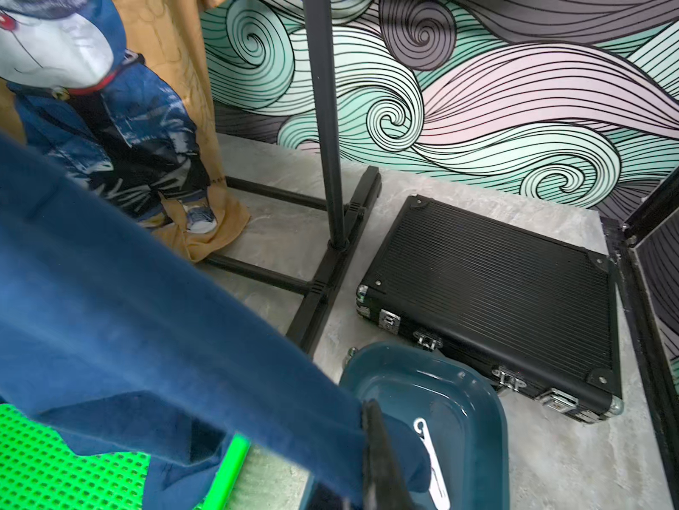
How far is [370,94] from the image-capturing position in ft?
1.769

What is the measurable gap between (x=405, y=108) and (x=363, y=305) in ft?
1.205

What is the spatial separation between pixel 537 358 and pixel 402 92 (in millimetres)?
447

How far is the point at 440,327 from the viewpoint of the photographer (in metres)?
0.327

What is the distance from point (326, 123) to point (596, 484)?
1.459 feet

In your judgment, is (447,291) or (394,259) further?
(394,259)

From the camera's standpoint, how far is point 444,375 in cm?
31.4

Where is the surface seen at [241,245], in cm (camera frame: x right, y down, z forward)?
(-16.6, -1.5, 50.1)

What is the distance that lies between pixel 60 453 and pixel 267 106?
2.017ft

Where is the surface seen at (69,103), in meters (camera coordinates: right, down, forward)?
(-0.319, -0.167, 0.356)

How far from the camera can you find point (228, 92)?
0.663 metres

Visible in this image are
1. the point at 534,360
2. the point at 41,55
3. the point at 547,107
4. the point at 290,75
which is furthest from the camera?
the point at 290,75

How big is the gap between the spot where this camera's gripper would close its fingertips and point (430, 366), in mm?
248

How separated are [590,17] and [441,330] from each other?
41.9 centimetres

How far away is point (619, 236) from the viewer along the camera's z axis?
19.00 inches

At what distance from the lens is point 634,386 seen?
33.0 centimetres

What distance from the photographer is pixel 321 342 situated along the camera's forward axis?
38.9 cm

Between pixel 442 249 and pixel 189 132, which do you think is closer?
pixel 442 249

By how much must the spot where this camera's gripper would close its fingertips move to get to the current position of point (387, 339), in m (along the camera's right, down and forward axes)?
(0.060, 0.057, 0.290)

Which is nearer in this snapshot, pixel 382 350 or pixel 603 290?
pixel 382 350

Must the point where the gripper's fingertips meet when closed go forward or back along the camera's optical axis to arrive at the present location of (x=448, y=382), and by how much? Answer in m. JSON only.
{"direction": "forward", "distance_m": 0.221}

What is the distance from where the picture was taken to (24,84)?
1.071ft

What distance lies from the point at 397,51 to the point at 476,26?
12.3 centimetres

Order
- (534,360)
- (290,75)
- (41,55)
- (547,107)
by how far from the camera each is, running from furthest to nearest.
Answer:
1. (290,75)
2. (547,107)
3. (41,55)
4. (534,360)

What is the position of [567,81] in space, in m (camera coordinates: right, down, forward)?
(0.336, -0.237, 0.399)

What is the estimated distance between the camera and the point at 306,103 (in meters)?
0.603

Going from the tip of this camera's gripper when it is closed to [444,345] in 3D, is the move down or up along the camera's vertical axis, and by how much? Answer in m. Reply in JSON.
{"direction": "down", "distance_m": 0.051}
